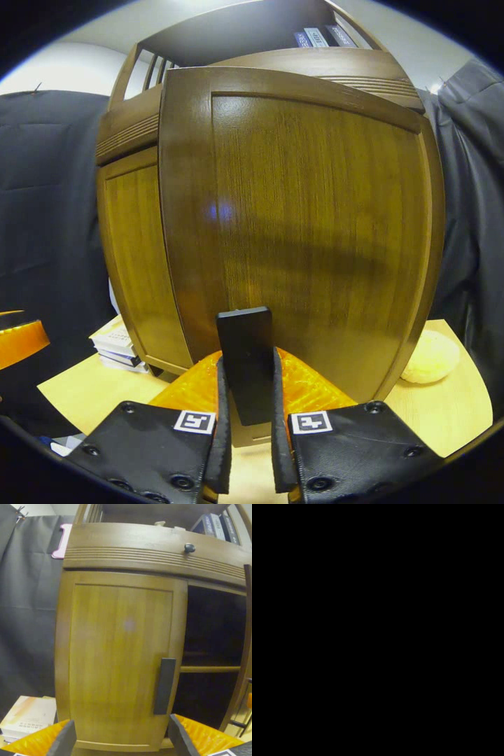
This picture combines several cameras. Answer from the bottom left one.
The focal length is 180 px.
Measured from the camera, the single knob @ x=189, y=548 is 13.7 inches away.
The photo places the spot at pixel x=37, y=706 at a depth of 21.6 inches.
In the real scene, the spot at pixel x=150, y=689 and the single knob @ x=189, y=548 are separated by 15.4 inches, point to point.
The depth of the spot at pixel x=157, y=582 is 14.7 inches.
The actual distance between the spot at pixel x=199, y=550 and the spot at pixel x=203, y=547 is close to 0.8 inches.
